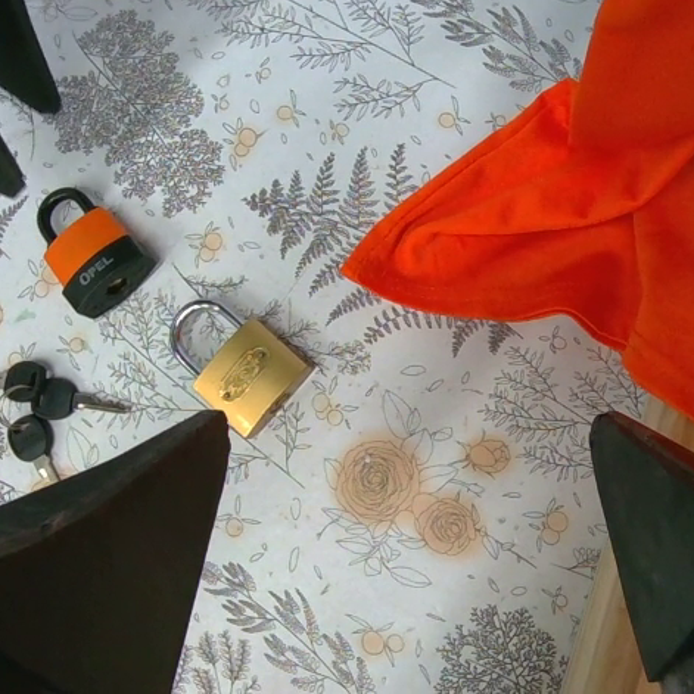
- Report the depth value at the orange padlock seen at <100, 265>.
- It's 12.6 in away.
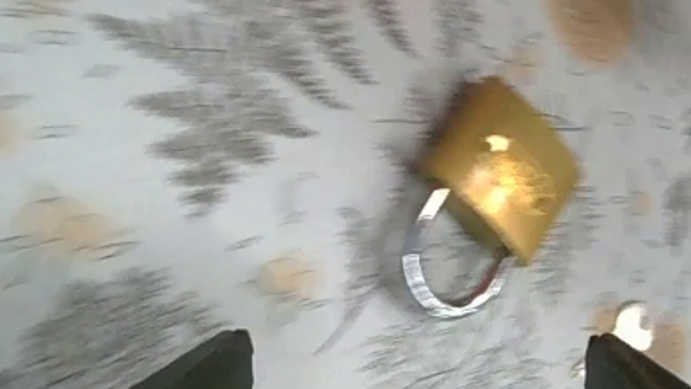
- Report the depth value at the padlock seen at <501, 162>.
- It's 9.1 in away.
